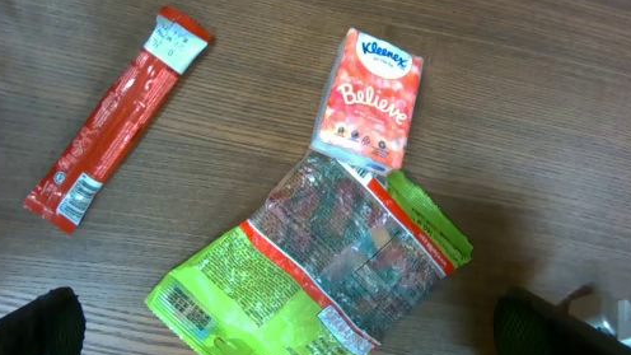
the red stick packet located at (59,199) offset from gripper (L/R) (meters; use signs: + is right): -0.14
tool tip to the red stick packet along axis (meters): 0.14
